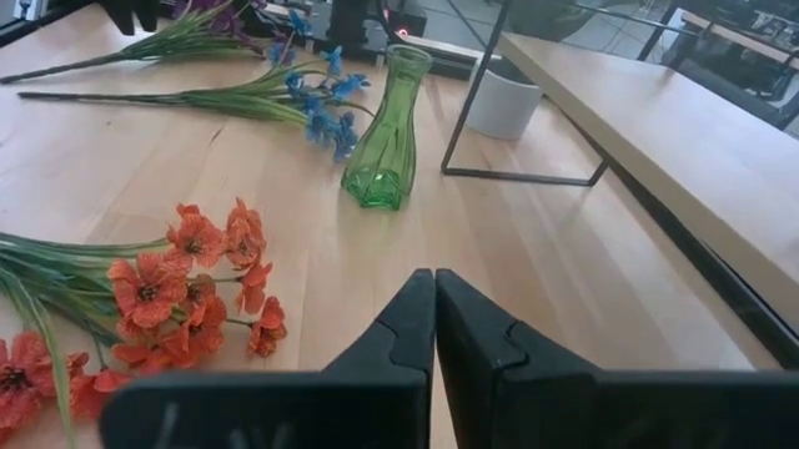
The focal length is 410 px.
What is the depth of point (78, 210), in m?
0.276
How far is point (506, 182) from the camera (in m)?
0.448
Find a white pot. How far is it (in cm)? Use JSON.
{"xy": [506, 99], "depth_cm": 49.2}
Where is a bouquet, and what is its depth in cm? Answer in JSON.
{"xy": [129, 291], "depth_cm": 18.9}
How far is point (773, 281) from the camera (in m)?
0.150
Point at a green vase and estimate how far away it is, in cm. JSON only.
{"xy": [381, 166], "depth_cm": 34.6}
